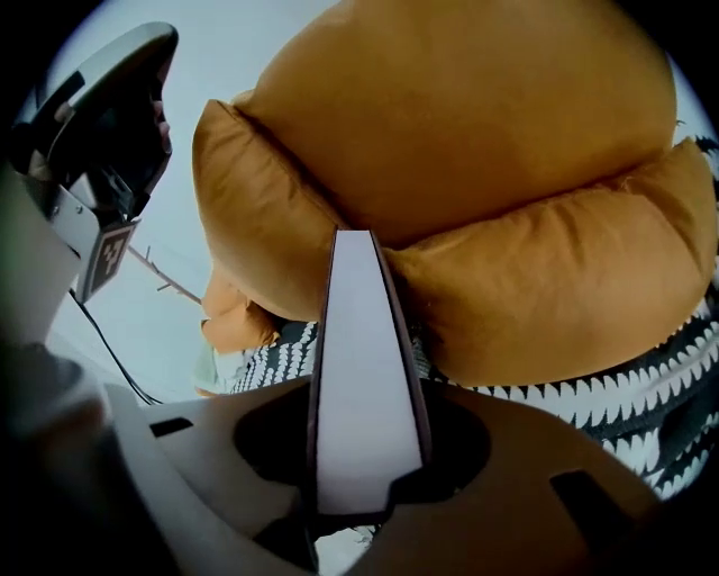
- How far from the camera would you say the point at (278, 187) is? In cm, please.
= 13.9
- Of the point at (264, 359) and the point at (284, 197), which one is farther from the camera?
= point at (264, 359)
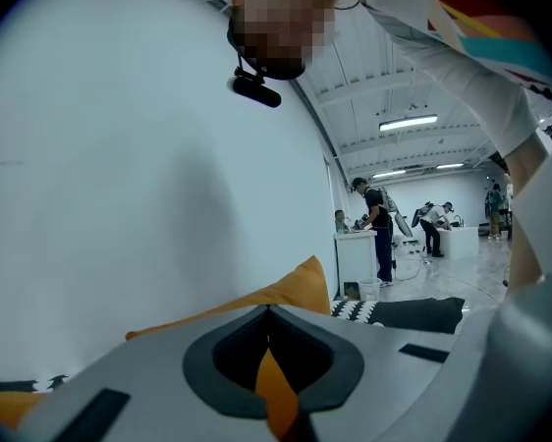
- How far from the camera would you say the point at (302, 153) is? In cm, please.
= 129.0
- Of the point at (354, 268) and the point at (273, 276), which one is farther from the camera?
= point at (354, 268)
